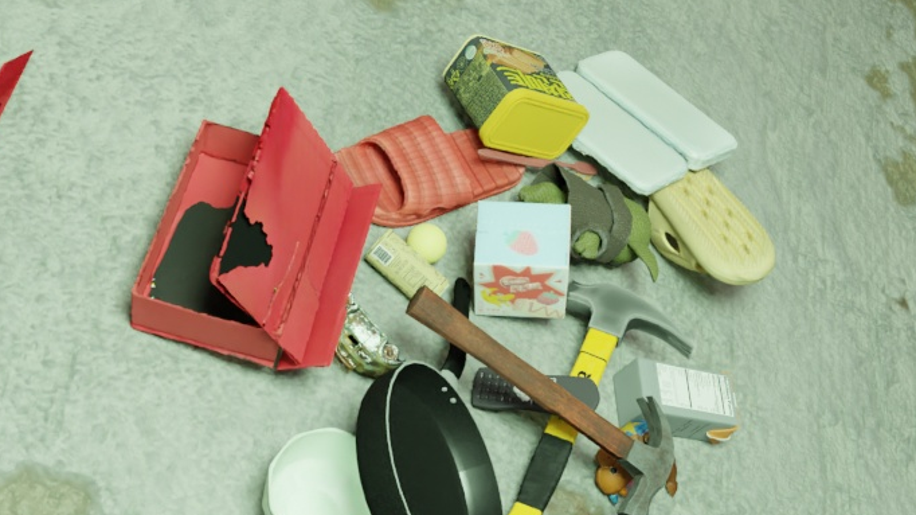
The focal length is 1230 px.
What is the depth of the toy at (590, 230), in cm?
132.1
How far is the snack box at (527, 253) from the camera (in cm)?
122.0
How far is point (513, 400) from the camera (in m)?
1.19
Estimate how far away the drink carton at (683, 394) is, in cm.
130.1
